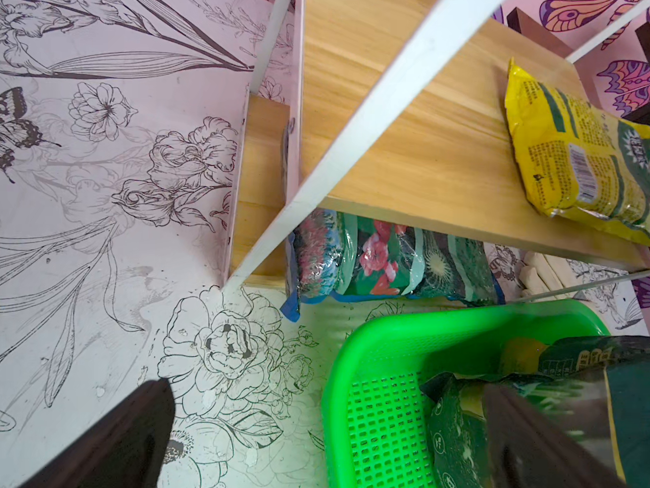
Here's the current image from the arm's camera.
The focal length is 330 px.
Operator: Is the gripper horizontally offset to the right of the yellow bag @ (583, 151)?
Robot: no
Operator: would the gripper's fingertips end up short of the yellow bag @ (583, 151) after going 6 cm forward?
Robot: yes
